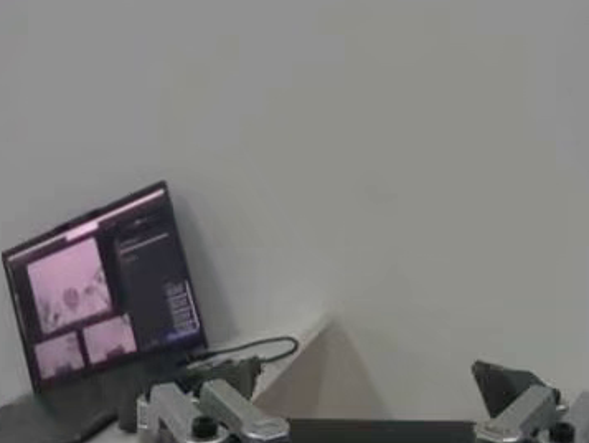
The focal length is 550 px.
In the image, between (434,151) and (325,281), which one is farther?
(325,281)

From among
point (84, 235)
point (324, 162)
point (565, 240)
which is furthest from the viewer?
point (84, 235)

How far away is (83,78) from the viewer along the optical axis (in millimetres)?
950

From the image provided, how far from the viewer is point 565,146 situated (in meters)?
0.627

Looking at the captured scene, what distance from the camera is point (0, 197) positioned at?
106.2 centimetres

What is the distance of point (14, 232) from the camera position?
1.056 meters

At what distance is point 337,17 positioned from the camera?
744mm

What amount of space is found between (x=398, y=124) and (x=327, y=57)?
0.456 feet

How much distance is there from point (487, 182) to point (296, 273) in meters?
0.302

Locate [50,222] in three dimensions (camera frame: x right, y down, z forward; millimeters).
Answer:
(-434, 3, 1018)

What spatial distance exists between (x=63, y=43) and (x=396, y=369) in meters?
0.761

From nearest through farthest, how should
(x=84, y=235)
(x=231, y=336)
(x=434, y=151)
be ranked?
(x=434, y=151)
(x=231, y=336)
(x=84, y=235)

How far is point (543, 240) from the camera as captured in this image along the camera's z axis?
0.646m

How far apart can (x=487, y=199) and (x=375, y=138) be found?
170 mm

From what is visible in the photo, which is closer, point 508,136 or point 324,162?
point 508,136

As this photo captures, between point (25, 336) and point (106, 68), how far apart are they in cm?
49.4

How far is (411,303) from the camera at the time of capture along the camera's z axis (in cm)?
72.8

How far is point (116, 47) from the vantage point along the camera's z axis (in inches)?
36.02

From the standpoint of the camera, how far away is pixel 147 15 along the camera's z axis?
0.882 m

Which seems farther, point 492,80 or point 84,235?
point 84,235

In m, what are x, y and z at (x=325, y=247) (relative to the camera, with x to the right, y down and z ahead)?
(0.047, 0.037, 0.780)

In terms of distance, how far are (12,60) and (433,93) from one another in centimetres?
75.5

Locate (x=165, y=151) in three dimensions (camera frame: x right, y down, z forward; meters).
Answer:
(-0.201, -0.110, 0.891)
